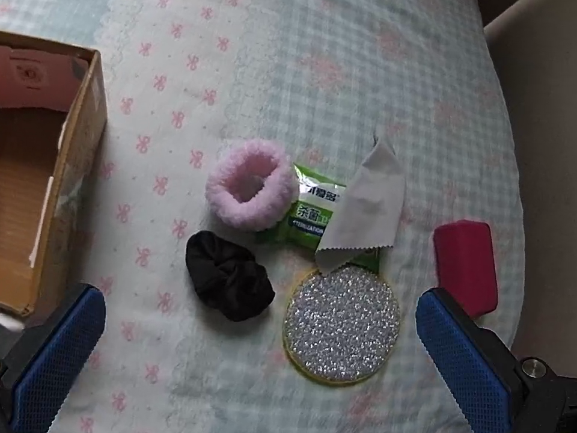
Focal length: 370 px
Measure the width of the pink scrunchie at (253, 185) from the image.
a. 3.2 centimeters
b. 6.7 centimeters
b.
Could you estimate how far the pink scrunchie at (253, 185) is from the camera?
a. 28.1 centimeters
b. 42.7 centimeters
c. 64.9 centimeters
a.
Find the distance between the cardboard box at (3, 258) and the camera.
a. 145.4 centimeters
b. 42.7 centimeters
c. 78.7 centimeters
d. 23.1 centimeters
d.
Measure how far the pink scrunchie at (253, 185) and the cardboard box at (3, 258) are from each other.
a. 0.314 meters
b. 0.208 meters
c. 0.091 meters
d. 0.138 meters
b.
